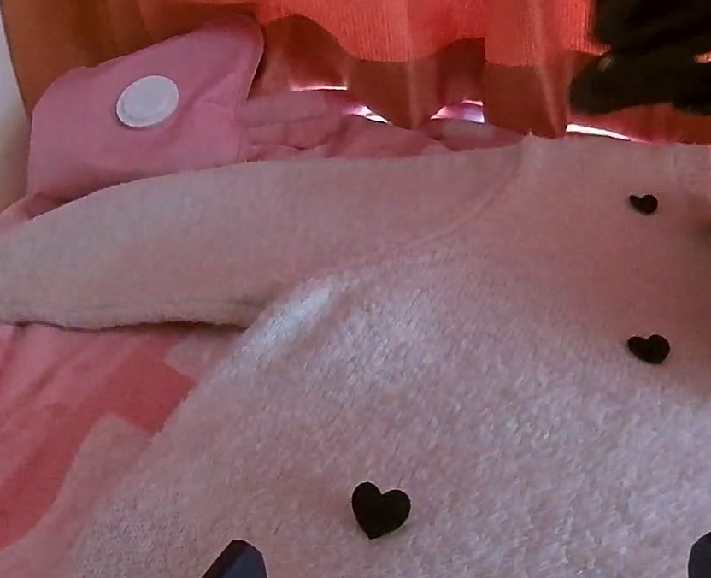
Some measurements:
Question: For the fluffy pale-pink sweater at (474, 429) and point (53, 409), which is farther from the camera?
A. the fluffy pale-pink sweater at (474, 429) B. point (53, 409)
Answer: B. point (53, 409)

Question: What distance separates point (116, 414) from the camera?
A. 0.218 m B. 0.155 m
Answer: A. 0.218 m

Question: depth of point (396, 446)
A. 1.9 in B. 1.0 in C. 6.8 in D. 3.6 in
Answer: C. 6.8 in

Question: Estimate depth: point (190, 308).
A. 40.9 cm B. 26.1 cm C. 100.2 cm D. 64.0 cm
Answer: B. 26.1 cm

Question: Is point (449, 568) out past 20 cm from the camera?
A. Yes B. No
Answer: B. No

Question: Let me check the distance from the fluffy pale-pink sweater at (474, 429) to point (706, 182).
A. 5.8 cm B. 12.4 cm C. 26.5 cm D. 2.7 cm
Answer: C. 26.5 cm

